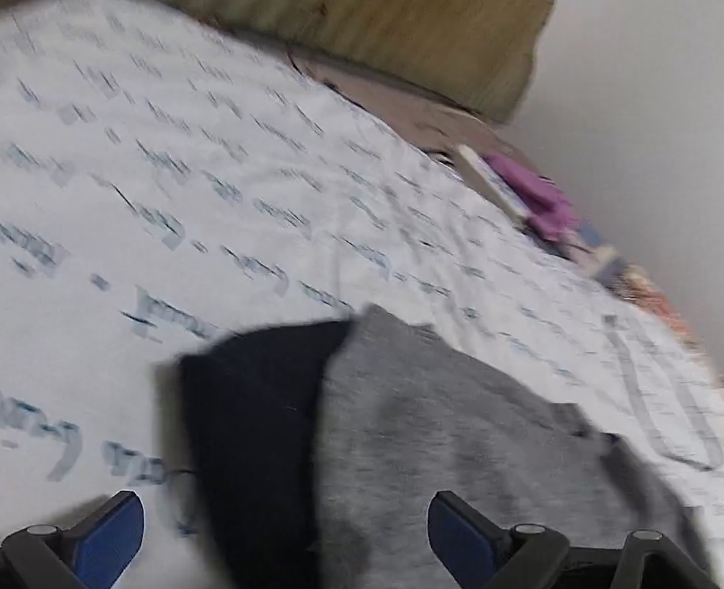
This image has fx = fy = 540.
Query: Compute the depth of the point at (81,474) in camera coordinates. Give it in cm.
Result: 13.5 centimetres.
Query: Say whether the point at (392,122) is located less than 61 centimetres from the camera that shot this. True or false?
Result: False.
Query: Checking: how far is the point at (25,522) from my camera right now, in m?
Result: 0.114 metres.
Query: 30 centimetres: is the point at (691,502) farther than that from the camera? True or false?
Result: True.
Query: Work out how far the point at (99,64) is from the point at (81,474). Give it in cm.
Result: 30.8 centimetres.
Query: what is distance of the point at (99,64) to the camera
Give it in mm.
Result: 327 millimetres.
